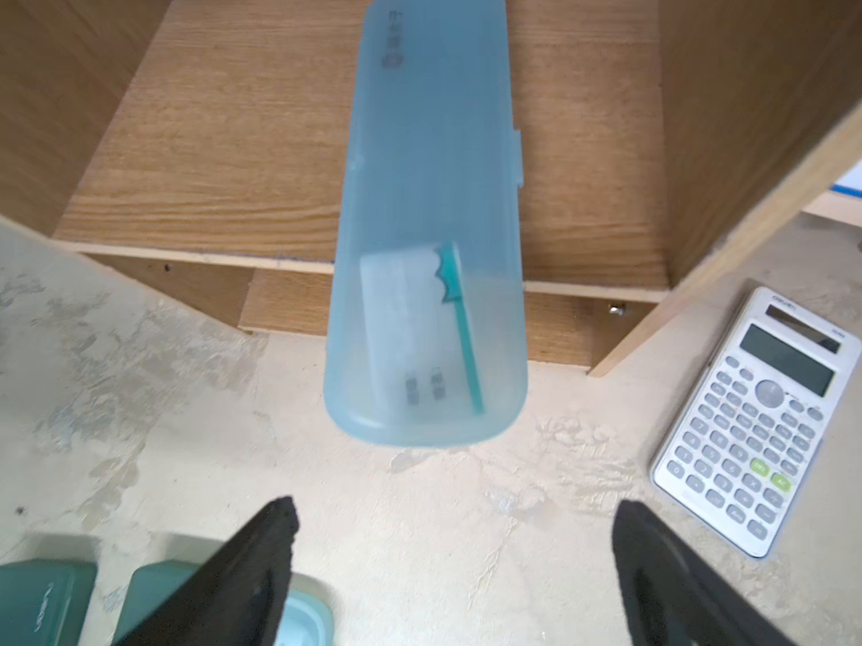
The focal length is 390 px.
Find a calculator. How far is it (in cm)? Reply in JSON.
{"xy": [745, 436], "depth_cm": 27.7}
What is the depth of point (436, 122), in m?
0.17
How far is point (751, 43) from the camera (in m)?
0.11
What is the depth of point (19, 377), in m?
0.39
